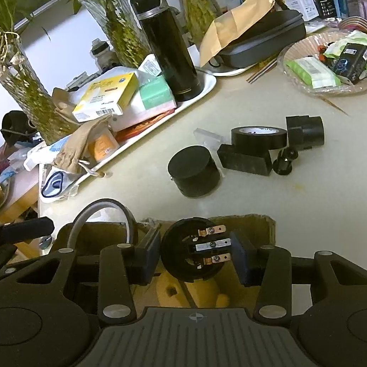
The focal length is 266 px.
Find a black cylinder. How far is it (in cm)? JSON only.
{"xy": [194, 171], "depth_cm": 31.6}
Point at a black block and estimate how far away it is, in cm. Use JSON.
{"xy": [245, 160], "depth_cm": 32.3}
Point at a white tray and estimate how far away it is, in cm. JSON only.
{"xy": [207, 85], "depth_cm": 53.1}
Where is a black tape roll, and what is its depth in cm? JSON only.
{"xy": [259, 139], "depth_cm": 31.3}
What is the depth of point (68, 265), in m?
0.076
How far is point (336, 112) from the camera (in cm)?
35.3
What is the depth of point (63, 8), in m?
0.819
